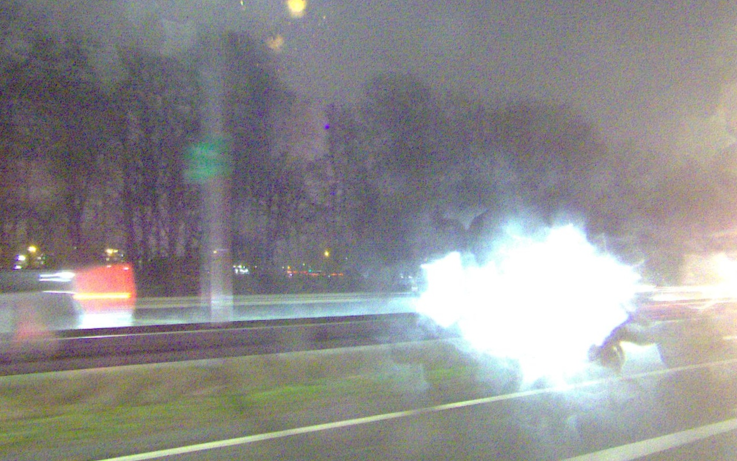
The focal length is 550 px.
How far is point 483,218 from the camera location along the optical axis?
3002cm

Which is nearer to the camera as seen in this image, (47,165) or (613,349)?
(613,349)

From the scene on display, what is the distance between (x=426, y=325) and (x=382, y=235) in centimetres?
2234

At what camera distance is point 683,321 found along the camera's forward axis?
11.4 metres

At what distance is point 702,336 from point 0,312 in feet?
39.0

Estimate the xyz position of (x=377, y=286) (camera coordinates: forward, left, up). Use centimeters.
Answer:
(2326, -37, -230)

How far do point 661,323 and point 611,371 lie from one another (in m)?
4.95

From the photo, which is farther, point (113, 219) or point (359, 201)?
point (359, 201)

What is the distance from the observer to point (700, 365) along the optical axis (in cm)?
808

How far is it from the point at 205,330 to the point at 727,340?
9.56m

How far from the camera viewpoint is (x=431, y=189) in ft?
96.9

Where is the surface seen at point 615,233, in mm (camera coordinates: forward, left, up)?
(32504, -14206, -219)

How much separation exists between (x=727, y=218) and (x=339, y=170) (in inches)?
2094

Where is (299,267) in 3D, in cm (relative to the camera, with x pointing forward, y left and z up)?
(2148, 273, -141)

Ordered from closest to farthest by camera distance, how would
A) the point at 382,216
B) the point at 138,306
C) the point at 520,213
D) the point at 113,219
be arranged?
1. the point at 138,306
2. the point at 113,219
3. the point at 382,216
4. the point at 520,213

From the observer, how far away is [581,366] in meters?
7.62

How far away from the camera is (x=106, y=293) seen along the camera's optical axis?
11227 mm

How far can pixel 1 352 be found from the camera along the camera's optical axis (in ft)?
15.7

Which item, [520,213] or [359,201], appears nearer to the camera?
[520,213]

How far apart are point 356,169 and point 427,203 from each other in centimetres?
1681

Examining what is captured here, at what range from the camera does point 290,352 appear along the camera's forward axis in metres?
6.89

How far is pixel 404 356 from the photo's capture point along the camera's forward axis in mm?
7305

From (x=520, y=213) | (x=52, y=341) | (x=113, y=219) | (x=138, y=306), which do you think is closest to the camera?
(x=52, y=341)
